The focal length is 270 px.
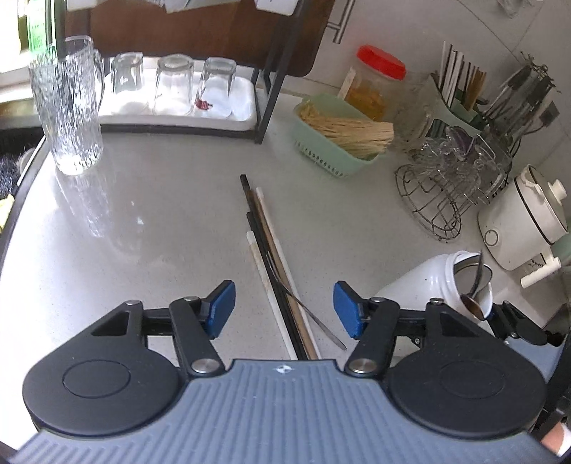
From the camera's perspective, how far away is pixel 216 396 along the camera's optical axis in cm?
4.6

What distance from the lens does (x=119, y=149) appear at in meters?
0.296

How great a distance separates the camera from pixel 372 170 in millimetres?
434

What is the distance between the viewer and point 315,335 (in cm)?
25.3

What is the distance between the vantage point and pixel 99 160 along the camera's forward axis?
0.277 metres

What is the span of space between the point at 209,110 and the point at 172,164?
10.2 centimetres

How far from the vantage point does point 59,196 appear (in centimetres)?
23.3

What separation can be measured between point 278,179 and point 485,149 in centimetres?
42.9

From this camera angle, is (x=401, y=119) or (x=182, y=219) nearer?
(x=182, y=219)

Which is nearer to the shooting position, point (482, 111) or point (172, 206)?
point (172, 206)

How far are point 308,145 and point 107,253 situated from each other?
288 millimetres

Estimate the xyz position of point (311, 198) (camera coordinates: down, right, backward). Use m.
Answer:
(-0.033, 0.034, -0.351)

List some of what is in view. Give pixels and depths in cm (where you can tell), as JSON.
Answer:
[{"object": "white cooker", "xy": [525, 221]}, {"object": "ribbed glass pitcher", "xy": [70, 111]}, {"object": "white ceramic jar", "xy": [421, 282], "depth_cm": 19.4}, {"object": "thin metal fork", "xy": [311, 314], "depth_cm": 26.3}, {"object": "wire glass rack", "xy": [453, 186]}, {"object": "red-lidded jar", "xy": [375, 86], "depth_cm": 39.0}]

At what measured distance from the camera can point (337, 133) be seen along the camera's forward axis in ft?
1.180

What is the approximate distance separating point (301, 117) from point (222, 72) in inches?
5.03

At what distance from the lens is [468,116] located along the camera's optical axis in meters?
0.426

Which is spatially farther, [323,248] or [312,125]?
[312,125]

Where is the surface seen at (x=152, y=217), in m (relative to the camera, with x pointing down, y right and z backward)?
(-0.008, -0.143, -0.265)
